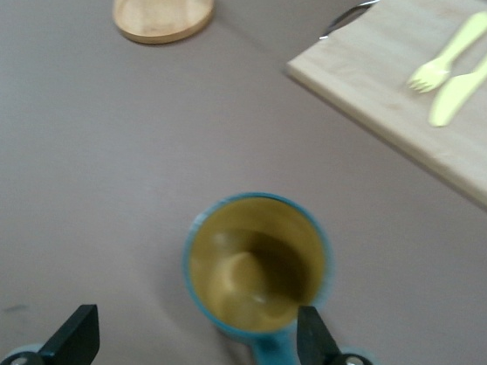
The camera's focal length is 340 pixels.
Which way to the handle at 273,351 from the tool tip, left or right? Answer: Hmm, right.
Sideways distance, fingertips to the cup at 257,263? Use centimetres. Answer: From here, 4.2 centimetres right.
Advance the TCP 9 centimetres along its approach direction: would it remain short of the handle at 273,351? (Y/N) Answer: N
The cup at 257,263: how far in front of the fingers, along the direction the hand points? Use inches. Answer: Close to 4.6 inches.
